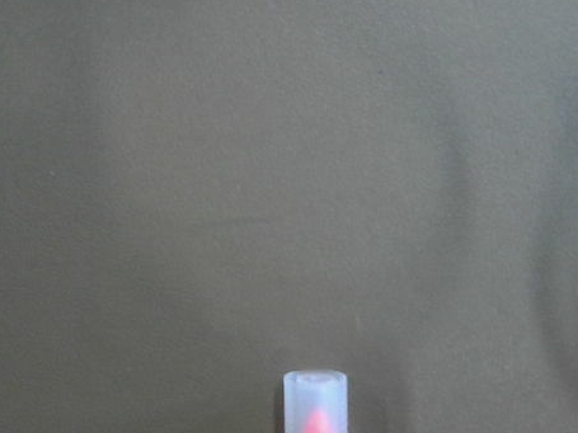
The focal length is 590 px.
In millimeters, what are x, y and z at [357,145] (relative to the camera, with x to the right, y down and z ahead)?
(18, -19, 154)

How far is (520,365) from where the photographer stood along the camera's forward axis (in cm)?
15.3

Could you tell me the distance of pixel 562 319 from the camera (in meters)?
0.154

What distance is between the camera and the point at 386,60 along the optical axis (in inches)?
6.09

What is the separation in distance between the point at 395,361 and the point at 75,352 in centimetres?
8.3

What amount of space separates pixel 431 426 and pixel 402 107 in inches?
3.25

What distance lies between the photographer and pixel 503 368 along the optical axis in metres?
0.153

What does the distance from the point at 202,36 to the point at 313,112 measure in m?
0.035

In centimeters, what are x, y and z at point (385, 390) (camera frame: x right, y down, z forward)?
(2.5, 4.5, 15.3)

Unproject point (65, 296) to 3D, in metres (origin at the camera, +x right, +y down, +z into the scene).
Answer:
(-0.058, 0.021, 0.152)

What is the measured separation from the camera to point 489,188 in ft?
0.506

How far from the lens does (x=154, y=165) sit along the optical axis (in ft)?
0.503

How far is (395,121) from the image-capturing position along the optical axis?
154 mm

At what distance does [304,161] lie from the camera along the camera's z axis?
15.4cm

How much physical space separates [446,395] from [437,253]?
0.120ft

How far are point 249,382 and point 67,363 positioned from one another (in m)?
0.047

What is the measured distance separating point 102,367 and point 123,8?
0.094 metres

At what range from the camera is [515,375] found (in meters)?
0.153
